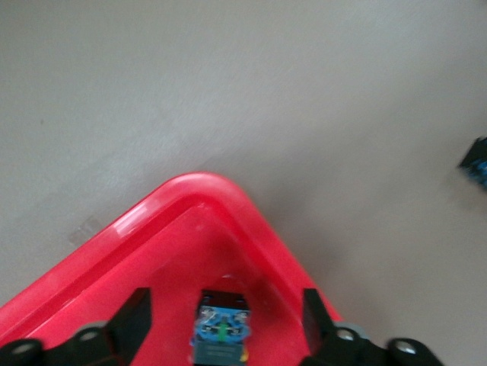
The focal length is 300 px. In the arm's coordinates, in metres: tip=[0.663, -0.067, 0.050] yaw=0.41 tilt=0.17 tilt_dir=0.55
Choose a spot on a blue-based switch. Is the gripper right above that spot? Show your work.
Blue-based switch: pixel (221, 329)
Going straight down, the gripper lands at: (219, 263)
Offset right in the image ≈ -0.002 m
Offset up in the image ≈ -0.034 m
Image right, in the arm's axes = (cos(yaw), sin(yaw)) = (cos(0.41), sin(0.41)) = (0.917, 0.399)
Image up, in the arm's axes = (-sin(yaw), cos(yaw)) = (-0.399, 0.917)
Move = offset right × image right + offset up × image up = -0.002 × (0.917, 0.399) + (-0.034) × (-0.399, 0.917) = (0.012, -0.032) m
Goal = tip + move = (0.663, -0.067) + (0.012, -0.032) = (0.675, -0.099) m
Distance to move = √(0.012² + (-0.032)²) = 0.034 m
Lined up (within 0.02 m)? 0.034 ≥ 0.02, so no
